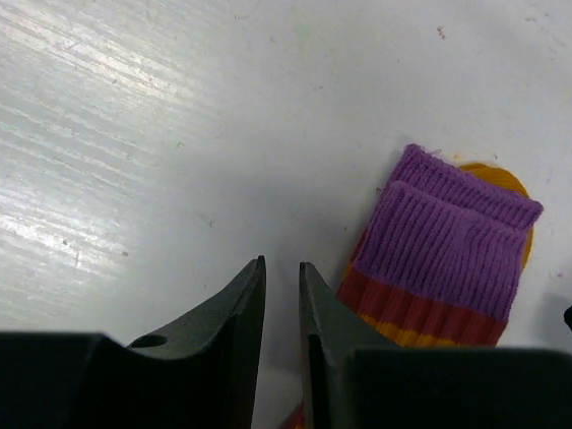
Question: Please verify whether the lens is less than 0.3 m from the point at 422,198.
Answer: Yep

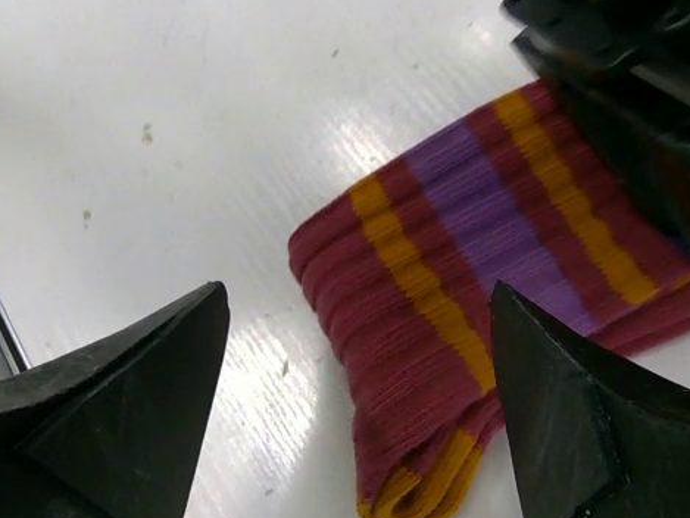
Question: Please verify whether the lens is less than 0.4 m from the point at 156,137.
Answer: Yep

